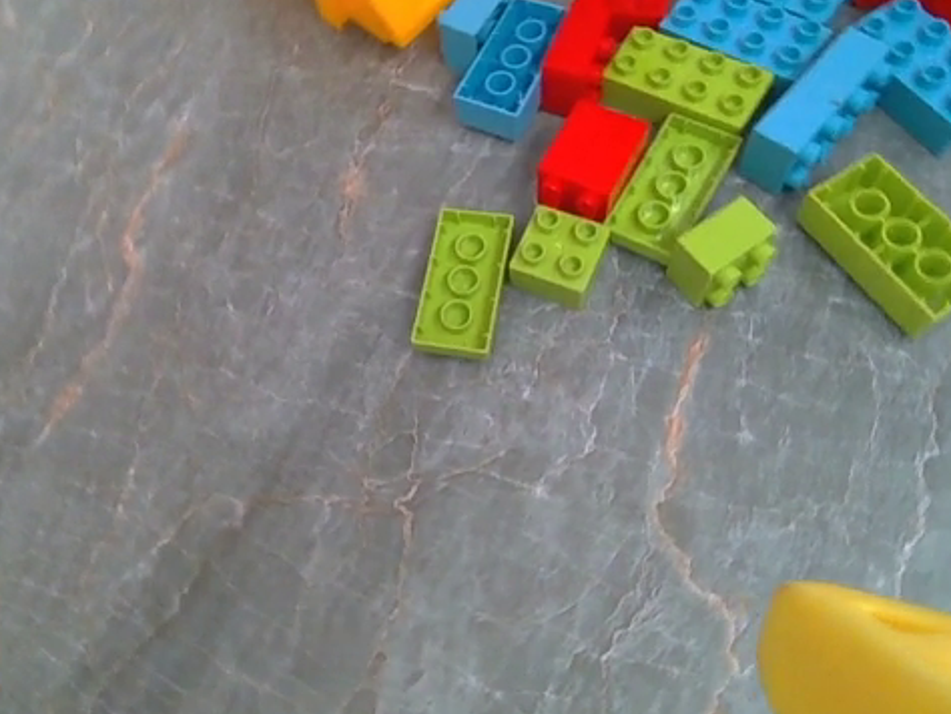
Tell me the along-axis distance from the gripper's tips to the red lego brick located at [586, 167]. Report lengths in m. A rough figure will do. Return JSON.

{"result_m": 0.25}

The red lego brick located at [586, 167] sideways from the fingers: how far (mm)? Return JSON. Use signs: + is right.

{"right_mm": 86}

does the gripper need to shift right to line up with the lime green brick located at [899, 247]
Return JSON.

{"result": true}

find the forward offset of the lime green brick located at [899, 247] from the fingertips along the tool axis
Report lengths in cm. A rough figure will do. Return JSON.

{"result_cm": 21}

